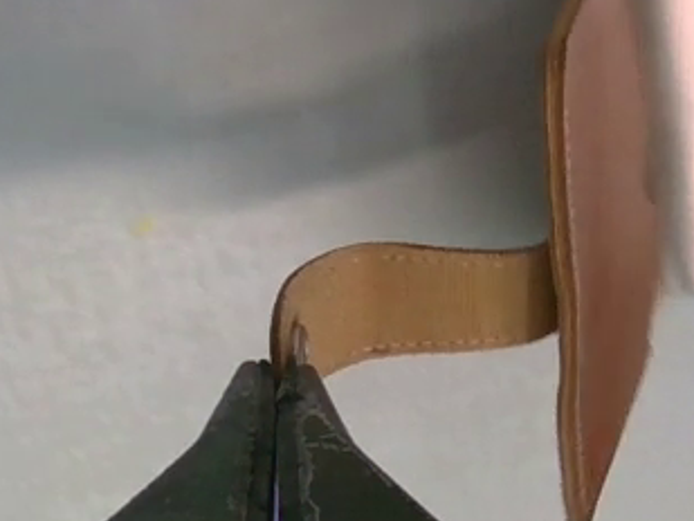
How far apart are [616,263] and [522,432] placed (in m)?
0.065

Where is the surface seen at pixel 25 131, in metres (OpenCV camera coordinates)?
(-0.056, -0.023, 0.166)

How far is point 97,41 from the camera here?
165 mm

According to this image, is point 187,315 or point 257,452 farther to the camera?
point 187,315

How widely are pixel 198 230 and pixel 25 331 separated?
1.52 inches

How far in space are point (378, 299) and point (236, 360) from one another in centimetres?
4.5

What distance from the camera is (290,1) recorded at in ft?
0.578

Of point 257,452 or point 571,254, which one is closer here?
point 257,452

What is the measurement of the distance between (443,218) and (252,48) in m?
0.060

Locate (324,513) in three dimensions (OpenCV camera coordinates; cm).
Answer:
(-0.2, 2.3, 8.8)

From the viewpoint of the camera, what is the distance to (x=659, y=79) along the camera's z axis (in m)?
0.201

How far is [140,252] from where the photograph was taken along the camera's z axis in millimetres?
185

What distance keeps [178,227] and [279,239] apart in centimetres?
2.2

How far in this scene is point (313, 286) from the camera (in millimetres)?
162

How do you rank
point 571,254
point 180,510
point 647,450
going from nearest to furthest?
point 180,510
point 571,254
point 647,450

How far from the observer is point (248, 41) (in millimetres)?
176

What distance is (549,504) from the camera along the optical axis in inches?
10.64

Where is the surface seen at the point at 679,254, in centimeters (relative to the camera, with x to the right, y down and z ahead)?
(7.5, -0.1, 22.5)

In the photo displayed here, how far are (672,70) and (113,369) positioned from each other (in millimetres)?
128

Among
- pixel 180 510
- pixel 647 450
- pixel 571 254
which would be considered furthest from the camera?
pixel 647 450

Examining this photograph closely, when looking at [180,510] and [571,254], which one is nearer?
[180,510]

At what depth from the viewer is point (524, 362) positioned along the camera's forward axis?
0.796 feet

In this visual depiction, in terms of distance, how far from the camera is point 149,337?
0.638 ft
